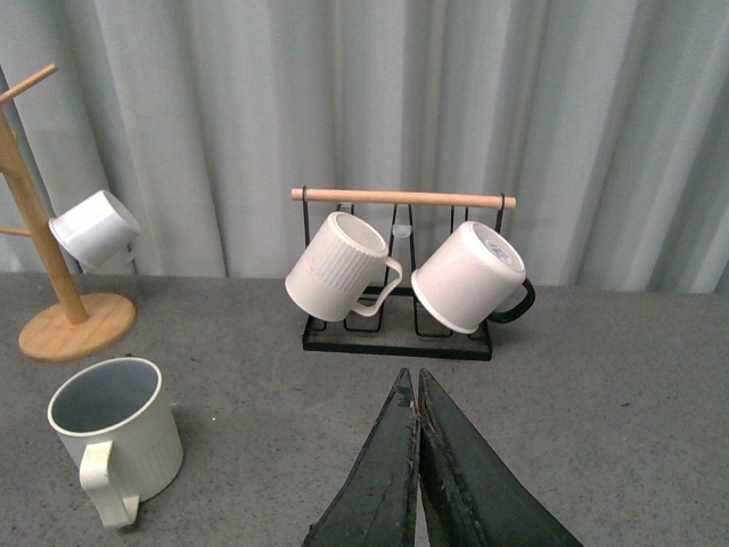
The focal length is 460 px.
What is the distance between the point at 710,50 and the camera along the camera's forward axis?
20.15 inches

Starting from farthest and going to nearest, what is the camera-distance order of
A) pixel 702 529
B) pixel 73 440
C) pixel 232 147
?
1. pixel 232 147
2. pixel 702 529
3. pixel 73 440

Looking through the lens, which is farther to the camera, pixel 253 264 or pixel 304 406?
pixel 253 264

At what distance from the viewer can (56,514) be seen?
368mm

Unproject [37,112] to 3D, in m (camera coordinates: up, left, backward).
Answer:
(0.205, 0.404, -0.553)

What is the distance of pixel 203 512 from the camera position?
0.370 m

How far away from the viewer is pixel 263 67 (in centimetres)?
53.3

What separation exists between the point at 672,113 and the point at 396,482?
2.168ft

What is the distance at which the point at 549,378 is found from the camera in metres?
0.506

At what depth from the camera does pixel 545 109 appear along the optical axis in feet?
1.912

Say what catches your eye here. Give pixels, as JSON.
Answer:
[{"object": "wire mug rack", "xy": [399, 342]}]

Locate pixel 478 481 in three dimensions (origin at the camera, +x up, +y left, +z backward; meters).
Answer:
(-0.030, -0.017, -0.066)

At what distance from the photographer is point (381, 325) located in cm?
57.9

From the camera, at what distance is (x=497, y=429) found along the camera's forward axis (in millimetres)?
446

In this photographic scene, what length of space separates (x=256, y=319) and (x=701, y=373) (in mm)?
539

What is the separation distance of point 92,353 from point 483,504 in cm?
59.2

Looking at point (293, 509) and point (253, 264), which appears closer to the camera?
point (293, 509)

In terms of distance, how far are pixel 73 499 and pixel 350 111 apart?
0.504 meters
